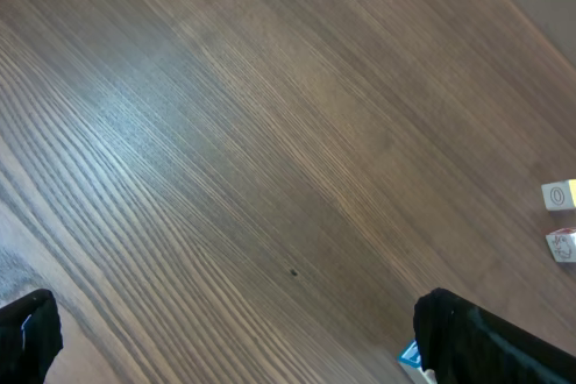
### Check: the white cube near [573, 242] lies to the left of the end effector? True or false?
false

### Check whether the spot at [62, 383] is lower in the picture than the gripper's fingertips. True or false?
True.

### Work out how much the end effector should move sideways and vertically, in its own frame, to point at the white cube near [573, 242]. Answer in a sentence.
To center the white cube near [573, 242] on the tool axis, the gripper moves 33.7 cm to the right and 15.8 cm down.

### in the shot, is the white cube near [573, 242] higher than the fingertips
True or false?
True.

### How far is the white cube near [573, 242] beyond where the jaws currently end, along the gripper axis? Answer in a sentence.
Measured along the approach axis, the fingertips are short of the white cube near [573, 242] by 24.3 cm.

